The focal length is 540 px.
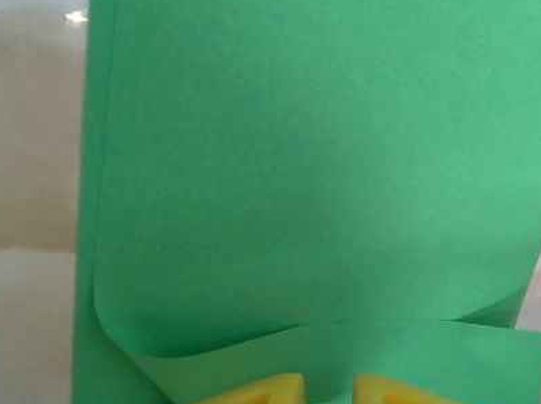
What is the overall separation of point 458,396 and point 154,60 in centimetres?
10.1

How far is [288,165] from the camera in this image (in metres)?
0.076

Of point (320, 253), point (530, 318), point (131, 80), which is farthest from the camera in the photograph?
point (530, 318)

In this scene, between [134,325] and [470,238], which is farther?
[470,238]

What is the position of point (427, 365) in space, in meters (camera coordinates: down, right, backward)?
(0.034, 0.033, -0.109)

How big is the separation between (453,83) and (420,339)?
5.1 centimetres

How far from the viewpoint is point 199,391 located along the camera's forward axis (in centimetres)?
8.1

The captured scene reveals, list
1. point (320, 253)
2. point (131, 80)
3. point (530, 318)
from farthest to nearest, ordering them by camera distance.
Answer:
1. point (530, 318)
2. point (320, 253)
3. point (131, 80)

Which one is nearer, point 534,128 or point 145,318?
point 145,318

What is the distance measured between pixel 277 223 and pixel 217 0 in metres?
0.031

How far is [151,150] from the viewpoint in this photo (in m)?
0.066

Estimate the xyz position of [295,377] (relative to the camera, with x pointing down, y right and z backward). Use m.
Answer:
(0.028, 0.004, -0.087)

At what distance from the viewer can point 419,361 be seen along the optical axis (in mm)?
107

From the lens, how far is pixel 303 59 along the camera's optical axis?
71mm

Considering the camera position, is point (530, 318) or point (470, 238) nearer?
point (470, 238)

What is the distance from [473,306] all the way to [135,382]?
72mm

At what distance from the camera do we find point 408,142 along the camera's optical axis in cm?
8.5

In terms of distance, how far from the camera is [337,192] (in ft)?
0.269

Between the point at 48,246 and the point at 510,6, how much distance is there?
0.079 meters

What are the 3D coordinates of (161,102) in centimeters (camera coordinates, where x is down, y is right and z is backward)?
(-1.2, -1.3, -6.5)

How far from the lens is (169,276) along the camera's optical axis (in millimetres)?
73

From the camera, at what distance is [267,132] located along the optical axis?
73mm

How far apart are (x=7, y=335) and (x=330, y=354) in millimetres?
51
